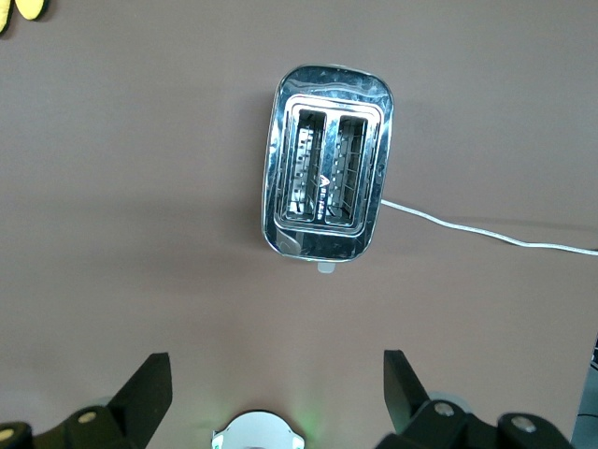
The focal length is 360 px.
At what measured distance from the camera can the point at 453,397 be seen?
0.746m

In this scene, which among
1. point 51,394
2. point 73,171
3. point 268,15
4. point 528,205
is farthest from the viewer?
point 51,394

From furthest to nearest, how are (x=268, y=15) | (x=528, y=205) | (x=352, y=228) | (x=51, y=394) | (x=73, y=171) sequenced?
(x=51, y=394) > (x=528, y=205) > (x=73, y=171) > (x=268, y=15) > (x=352, y=228)

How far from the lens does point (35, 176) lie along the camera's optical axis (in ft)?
2.049

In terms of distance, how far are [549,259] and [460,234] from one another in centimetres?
18.9

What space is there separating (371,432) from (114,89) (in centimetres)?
82.4

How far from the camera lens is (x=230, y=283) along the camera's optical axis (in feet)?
2.230

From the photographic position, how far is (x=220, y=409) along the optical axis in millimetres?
735

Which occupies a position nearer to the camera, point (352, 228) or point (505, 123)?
point (352, 228)

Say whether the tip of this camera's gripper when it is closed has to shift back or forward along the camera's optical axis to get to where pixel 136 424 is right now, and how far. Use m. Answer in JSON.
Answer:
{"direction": "back", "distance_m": 0.044}

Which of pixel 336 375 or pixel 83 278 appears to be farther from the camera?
pixel 336 375

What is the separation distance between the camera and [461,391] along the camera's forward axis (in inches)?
29.32

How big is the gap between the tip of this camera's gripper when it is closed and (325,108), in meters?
0.352

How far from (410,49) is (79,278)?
71.8cm

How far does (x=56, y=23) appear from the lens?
0.578m

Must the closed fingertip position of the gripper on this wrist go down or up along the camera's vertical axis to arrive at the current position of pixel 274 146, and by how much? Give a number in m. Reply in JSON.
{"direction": "up", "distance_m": 0.161}

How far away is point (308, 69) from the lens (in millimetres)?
441

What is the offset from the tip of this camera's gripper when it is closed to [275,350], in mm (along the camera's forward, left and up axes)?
(547, 40, -184)

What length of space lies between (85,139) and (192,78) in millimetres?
213

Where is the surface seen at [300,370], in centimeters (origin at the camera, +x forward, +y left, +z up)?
(72.2, 0.1, -28.9)

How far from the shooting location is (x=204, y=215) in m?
0.651

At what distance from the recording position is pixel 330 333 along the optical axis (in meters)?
0.707

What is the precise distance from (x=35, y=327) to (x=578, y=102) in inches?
42.57

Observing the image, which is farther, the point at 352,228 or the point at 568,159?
the point at 568,159

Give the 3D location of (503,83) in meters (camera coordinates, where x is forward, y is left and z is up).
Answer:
(0.621, -0.350, 0.247)

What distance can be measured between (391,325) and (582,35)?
608mm

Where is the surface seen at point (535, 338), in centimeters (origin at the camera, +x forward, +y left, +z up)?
(72.5, -47.5, -22.6)
